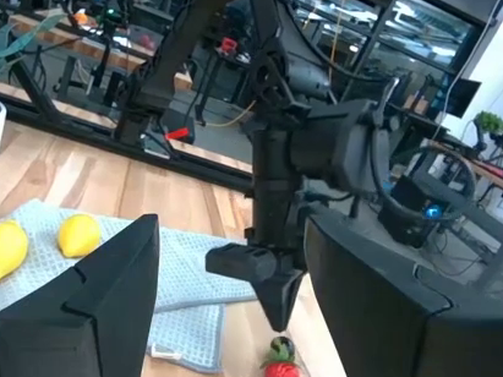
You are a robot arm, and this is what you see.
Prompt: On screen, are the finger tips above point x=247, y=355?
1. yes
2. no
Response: 1

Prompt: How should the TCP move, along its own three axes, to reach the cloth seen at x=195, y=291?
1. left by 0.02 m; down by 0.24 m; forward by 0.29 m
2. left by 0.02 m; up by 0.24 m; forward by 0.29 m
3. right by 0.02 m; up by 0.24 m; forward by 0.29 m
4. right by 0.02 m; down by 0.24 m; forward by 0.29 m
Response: 1

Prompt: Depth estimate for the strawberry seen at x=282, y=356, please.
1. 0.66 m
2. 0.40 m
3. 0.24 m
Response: 2

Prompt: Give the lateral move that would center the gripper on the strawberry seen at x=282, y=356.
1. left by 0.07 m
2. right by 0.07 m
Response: 2

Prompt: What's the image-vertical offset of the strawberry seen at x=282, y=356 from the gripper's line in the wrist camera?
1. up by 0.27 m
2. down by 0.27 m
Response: 2

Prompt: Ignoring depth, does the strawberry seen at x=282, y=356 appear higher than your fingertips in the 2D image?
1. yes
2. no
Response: 2

